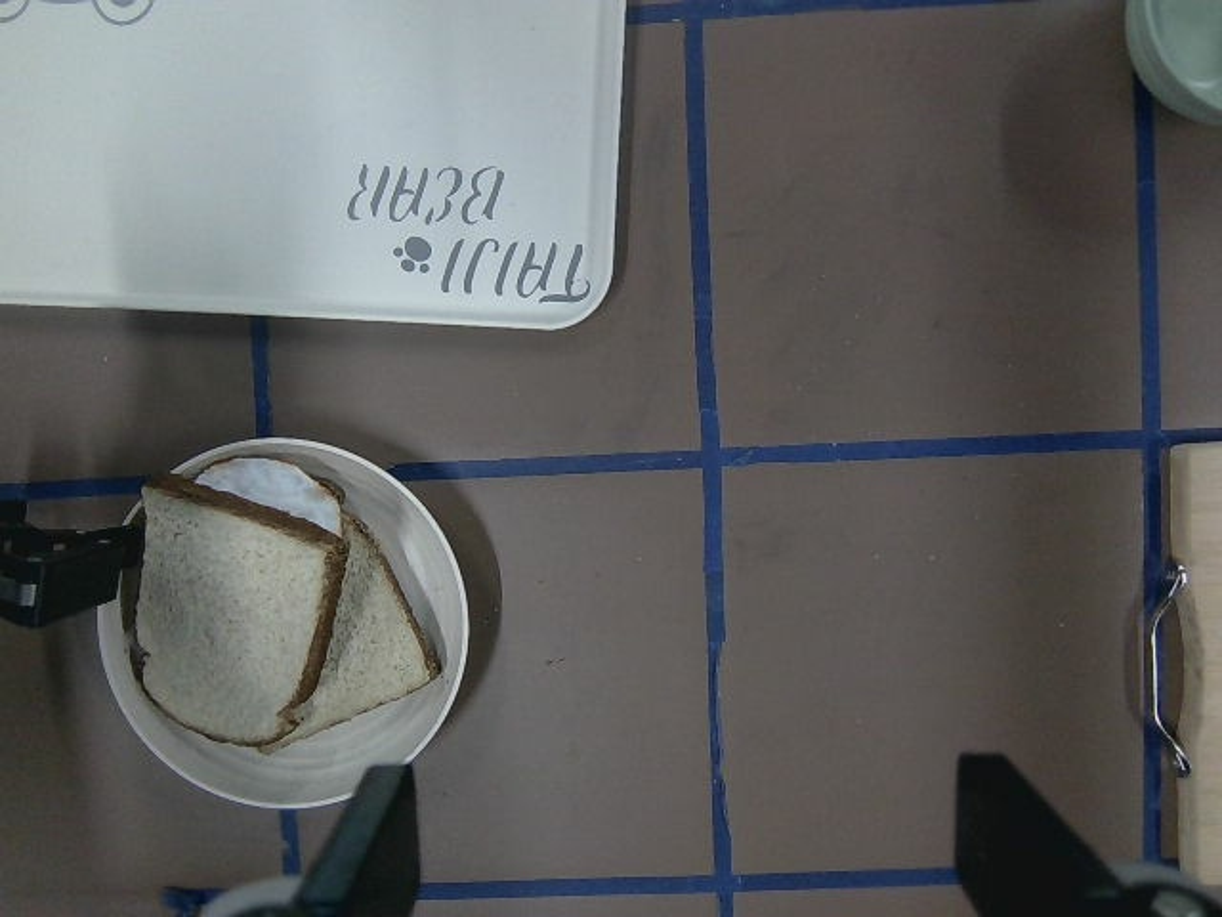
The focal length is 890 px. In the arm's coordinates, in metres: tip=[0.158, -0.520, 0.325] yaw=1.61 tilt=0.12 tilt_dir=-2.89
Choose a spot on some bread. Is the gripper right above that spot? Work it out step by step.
Bread: at (239, 577)
Where the gripper would land: (656, 569)
Gap right in the picture ≈ -0.213 m
Gap up in the picture ≈ 0.004 m
Picture right, in the arm's axes = (cos(yaw), sin(yaw)) = (cos(1.61), sin(1.61)) = (-0.039, 0.999)
Picture up, in the arm's axes = (-sin(yaw), cos(yaw)) = (-0.999, -0.039)
Move = gap right · picture right + gap up · picture up = -0.213 · (-0.039, 0.999) + 0.004 · (-0.999, -0.039) = (0.004, -0.213) m
New position = tip + move = (0.158, -0.520) + (0.004, -0.213) = (0.162, -0.733) m
Length of the move = √(0.004² + (-0.213)²) = 0.213 m
Lined up (within 0.02 m)? 0.213 ≥ 0.02, so no
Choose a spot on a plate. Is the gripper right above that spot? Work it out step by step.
Plate: at (316, 772)
Where the gripper would land: (656, 569)
Gap right in the picture ≈ -0.189 m
Gap up in the picture ≈ -0.108 m
Picture right, in the arm's axes = (cos(yaw), sin(yaw)) = (cos(1.61), sin(1.61)) = (-0.039, 0.999)
Picture up, in the arm's axes = (-sin(yaw), cos(yaw)) = (-0.999, -0.039)
Move = gap right · picture right + gap up · picture up = -0.189 · (-0.039, 0.999) + (-0.108) · (-0.999, -0.039) = (0.115, -0.185) m
New position = tip + move = (0.158, -0.520) + (0.115, -0.185) = (0.273, -0.705) m
Length of the move = √(0.115² + (-0.185)²) = 0.218 m
Lined up (within 0.02 m)? 0.218 ≥ 0.02, so no
